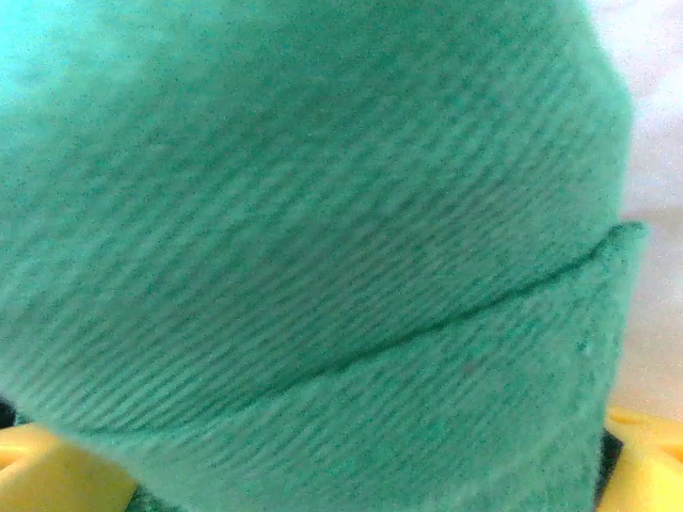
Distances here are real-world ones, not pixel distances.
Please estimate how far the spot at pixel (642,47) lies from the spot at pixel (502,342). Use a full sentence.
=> The 3D distance between the spot at pixel (642,47) and the spot at pixel (502,342) comes to 55 mm.
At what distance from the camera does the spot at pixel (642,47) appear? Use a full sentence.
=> From the lens, the spot at pixel (642,47) is about 69 mm away.
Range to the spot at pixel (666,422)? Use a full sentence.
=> The estimated depth of the spot at pixel (666,422) from the camera is 76 mm.
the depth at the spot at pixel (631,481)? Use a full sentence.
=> The camera sees the spot at pixel (631,481) at a depth of 68 mm.
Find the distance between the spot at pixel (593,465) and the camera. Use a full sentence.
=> The spot at pixel (593,465) sits 76 mm from the camera.
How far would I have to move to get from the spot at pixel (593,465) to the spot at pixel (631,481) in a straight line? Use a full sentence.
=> Measured in 3D, the distance from the spot at pixel (593,465) to the spot at pixel (631,481) is 7 mm.
